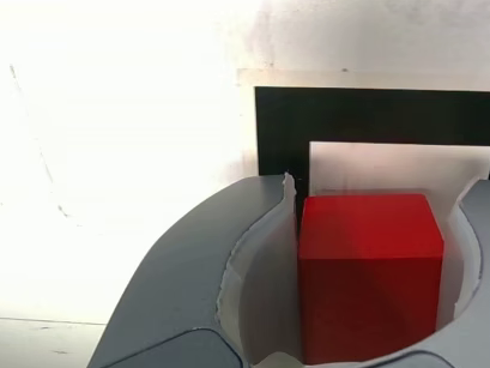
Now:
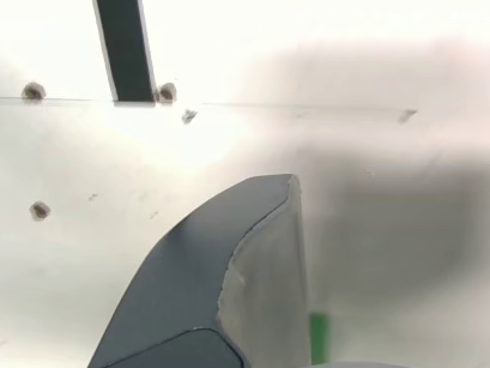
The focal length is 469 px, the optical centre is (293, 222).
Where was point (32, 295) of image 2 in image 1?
out of view
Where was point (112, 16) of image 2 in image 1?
out of view
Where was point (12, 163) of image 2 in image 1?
out of view
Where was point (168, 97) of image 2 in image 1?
out of view
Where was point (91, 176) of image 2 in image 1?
out of view
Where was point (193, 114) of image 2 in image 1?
out of view
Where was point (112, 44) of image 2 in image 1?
out of view
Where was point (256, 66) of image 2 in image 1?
out of view
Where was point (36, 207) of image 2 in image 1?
out of view
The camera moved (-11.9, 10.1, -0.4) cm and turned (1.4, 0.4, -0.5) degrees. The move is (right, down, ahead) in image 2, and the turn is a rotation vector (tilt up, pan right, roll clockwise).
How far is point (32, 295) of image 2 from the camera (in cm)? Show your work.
In image 1: out of view, so can't triangulate
Depth by eye ~ 28.8 cm
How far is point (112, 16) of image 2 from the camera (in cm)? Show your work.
In image 1: out of view, so can't triangulate
Depth by eye ~ 19.9 cm
